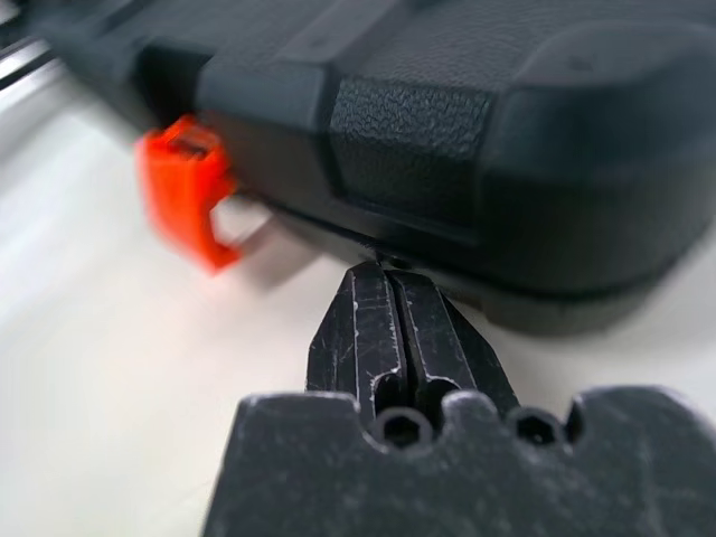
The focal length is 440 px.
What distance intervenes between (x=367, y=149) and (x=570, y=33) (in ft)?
0.13

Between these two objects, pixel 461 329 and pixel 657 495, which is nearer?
pixel 657 495

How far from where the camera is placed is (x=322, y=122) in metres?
0.07

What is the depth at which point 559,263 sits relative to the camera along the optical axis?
74 mm

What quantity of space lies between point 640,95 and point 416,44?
0.03 metres

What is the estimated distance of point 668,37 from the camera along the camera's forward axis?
0.07 meters

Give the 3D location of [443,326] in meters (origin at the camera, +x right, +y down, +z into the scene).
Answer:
(0.014, 0.010, 0.072)

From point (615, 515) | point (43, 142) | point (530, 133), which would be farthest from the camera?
point (43, 142)

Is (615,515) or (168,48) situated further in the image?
(168,48)

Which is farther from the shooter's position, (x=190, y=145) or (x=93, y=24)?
(x=93, y=24)

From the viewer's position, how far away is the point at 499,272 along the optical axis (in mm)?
76

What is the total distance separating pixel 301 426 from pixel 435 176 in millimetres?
41

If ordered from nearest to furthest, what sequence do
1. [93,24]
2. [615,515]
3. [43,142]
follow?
[615,515] < [93,24] < [43,142]

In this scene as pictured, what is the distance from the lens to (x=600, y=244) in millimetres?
73

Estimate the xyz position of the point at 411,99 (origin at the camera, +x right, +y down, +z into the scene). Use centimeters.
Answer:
(0.9, -2.5, 6.7)

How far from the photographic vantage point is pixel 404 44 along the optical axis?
0.243 ft

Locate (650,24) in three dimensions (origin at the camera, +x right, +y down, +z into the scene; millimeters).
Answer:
(46, -38, 69)

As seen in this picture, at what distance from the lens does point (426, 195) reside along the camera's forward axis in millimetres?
70

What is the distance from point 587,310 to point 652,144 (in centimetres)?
3.1

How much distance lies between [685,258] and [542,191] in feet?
0.16

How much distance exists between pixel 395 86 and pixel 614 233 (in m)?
0.04

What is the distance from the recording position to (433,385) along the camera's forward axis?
2.45 inches

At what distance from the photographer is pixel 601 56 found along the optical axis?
0.07 metres
